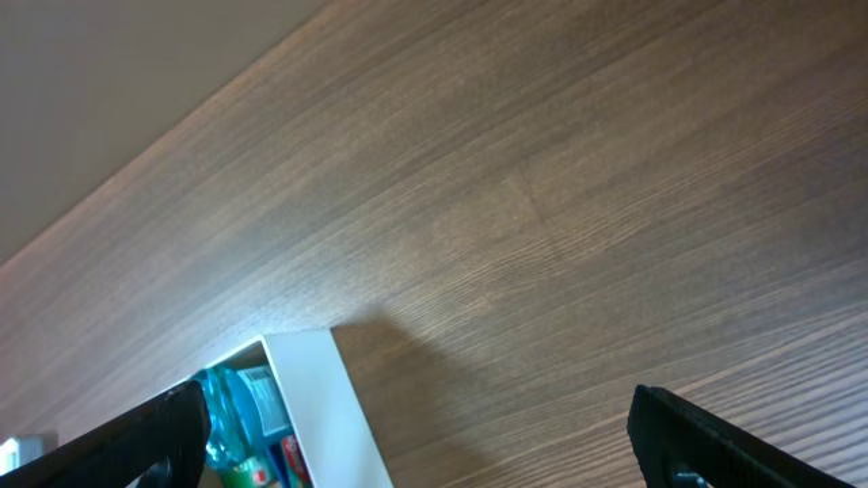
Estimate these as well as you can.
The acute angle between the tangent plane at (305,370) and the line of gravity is 1°.
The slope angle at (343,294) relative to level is 0°.
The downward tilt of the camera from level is 70°.
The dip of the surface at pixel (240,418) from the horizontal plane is 47°.
